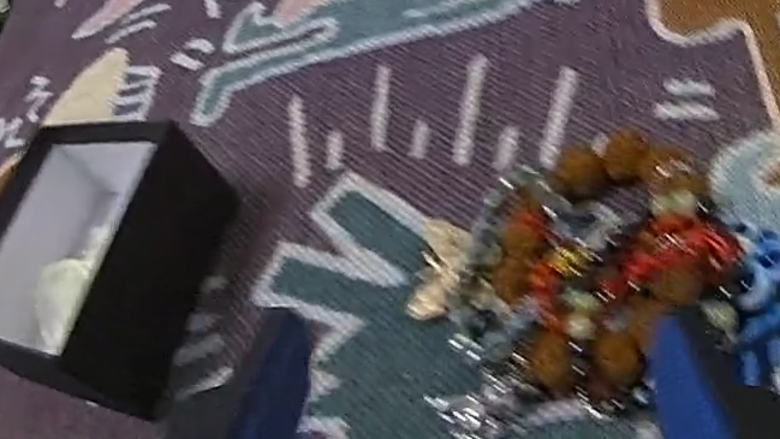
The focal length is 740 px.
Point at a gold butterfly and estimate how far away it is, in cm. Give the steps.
Pixel: (435, 292)
Edges: (429, 320), (451, 224)
Span in pixels = √((451 − 429)² + (320 − 224)²) = 98 px
Physical span ≈ 3.9 cm
Depth = focal length × physical span / span in pixels = 740 × 3.9 / 98 = 29.4 cm
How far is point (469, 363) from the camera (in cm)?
25.1
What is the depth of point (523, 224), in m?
0.27
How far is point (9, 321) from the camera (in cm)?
30.4
